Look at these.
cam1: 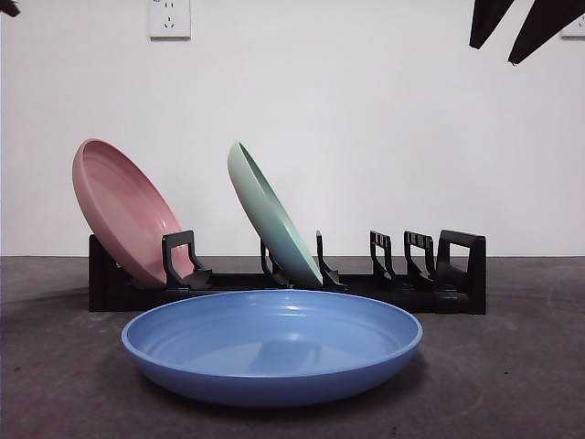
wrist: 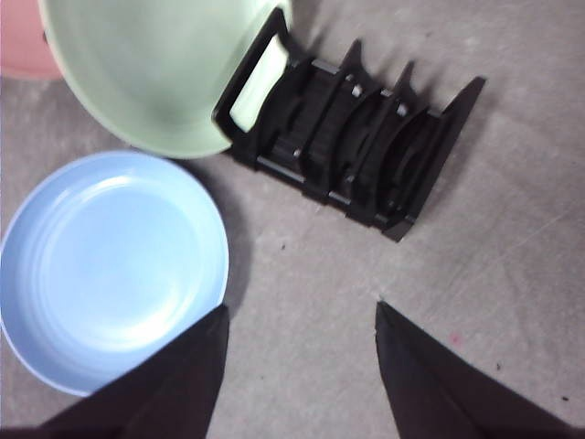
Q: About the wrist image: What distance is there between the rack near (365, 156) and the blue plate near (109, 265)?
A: 23.9 centimetres
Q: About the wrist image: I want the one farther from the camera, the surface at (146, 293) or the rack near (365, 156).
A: the surface at (146, 293)
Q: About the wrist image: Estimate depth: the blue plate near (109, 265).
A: 36.2 centimetres
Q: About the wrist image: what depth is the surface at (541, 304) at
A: 33.4 centimetres
